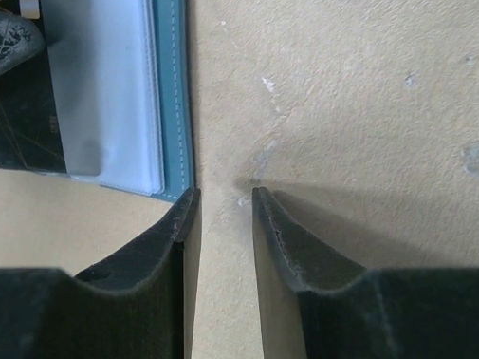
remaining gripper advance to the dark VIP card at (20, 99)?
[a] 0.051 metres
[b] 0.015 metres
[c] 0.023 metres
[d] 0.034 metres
a
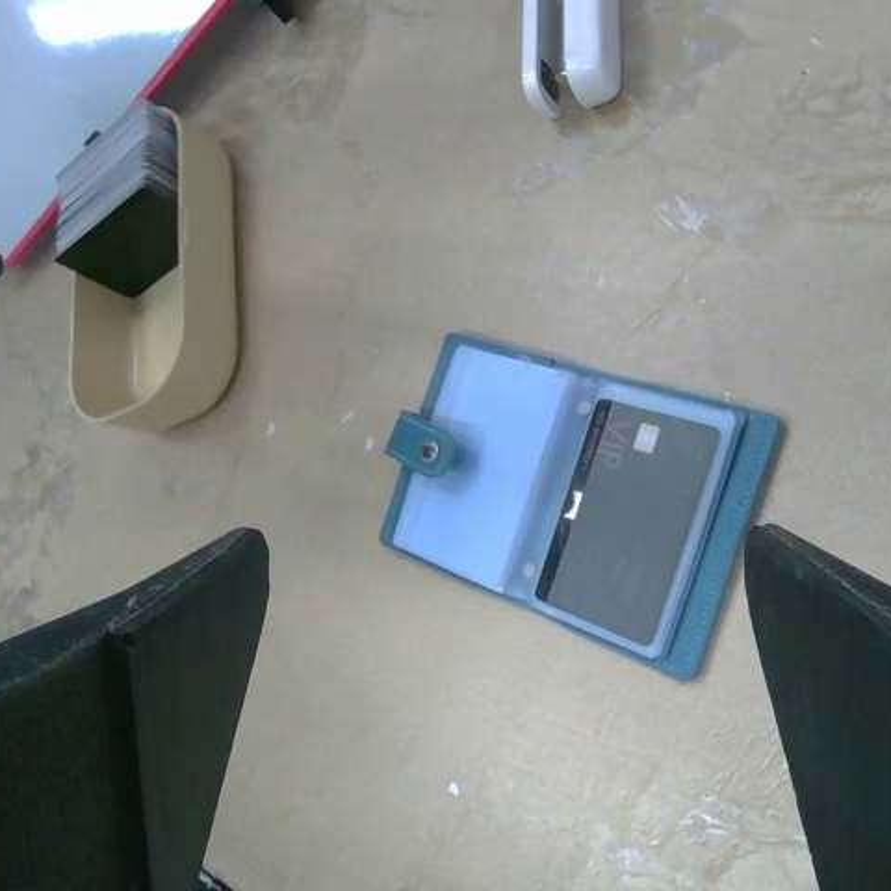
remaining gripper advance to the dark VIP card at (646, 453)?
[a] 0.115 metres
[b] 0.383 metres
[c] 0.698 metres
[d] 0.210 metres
a
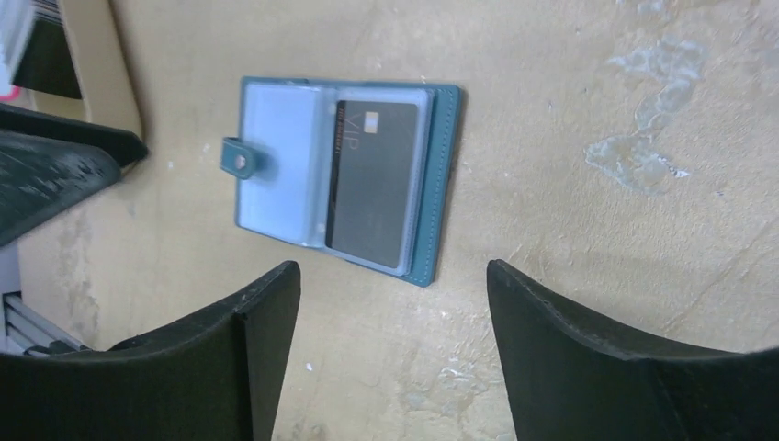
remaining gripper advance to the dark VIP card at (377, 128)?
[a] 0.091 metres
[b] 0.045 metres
a
